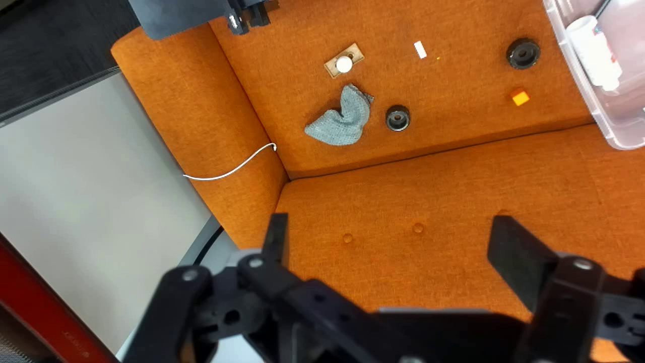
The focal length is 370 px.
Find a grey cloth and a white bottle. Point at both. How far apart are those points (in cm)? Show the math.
Grey cloth: at (344, 118), depth ≈ 91.5 cm
White bottle: at (594, 53), depth ≈ 75.1 cm
Gap in the image plane ≈ 50.7 cm
Depth gap = 91.5 - 75.1 = 16.4 cm
Total distance = sqrt(gap in the image plane^2 + depth gap^2) = sqrt(50.7^2 + 16.4^2) = 53.3 cm
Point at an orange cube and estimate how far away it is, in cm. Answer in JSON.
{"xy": [520, 96], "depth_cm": 84.8}
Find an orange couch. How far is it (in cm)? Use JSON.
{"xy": [403, 271], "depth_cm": 82.5}
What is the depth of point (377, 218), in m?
0.92
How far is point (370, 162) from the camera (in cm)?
105.7
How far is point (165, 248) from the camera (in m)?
0.98
